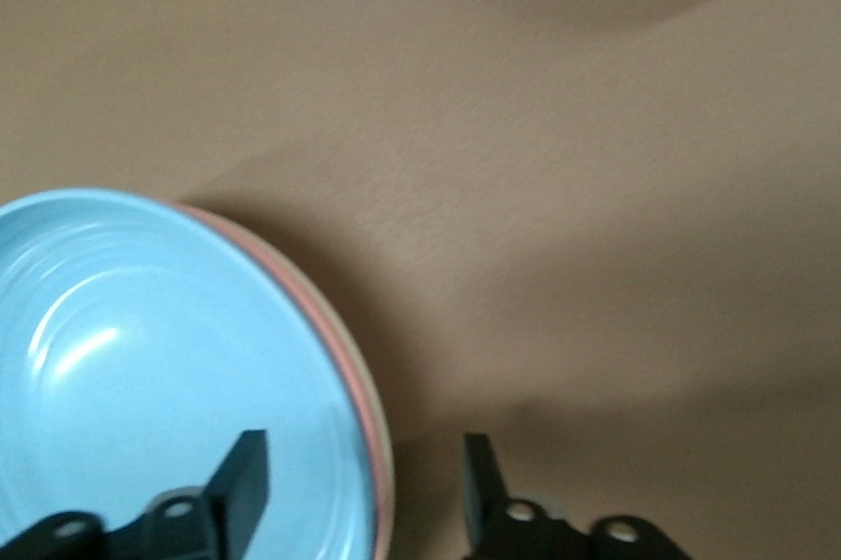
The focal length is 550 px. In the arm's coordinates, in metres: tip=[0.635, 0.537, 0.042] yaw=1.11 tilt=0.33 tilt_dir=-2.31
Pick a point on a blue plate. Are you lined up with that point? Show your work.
Blue plate: pixel (119, 341)
Going straight down, the gripper lands at: (376, 453)
Offset right in the image ~ -0.119 m
Offset up in the image ~ 0.027 m
Image right, in the arm's axes = (cos(yaw), sin(yaw)) = (cos(1.11), sin(1.11)) = (0.445, 0.896)
Image up, in the arm's axes = (-sin(yaw), cos(yaw)) = (-0.896, 0.445)
Move = offset right * image right + offset up * image up = -0.119 * (0.445, 0.896) + 0.027 * (-0.896, 0.445) = (-0.077, -0.095) m
New position = tip + move = (0.635, 0.537) + (-0.077, -0.095) = (0.558, 0.442) m
Distance to move = sqrt((-0.077)**2 + (-0.095)**2) = 0.122 m
Lined up (within 0.02 m)? 0.122 >= 0.02, so no
